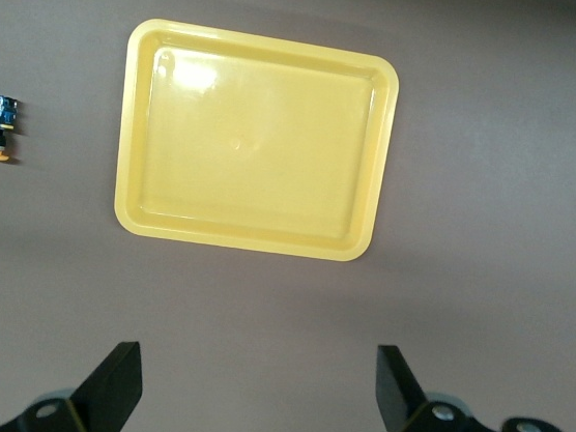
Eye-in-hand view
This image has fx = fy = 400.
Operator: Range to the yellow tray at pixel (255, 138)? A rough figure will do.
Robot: 21 in, roughly.
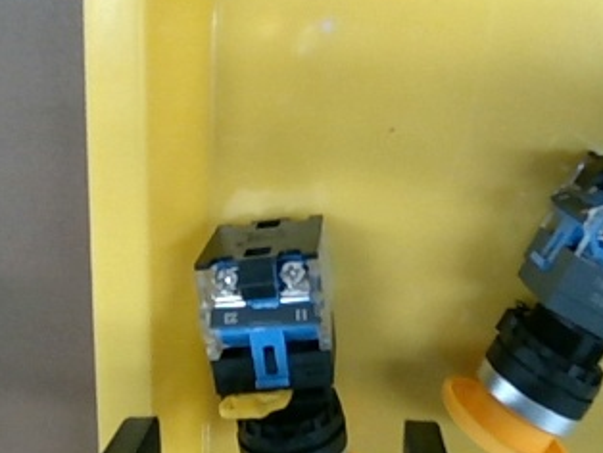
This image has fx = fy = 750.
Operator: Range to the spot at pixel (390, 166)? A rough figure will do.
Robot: 8 in, roughly.
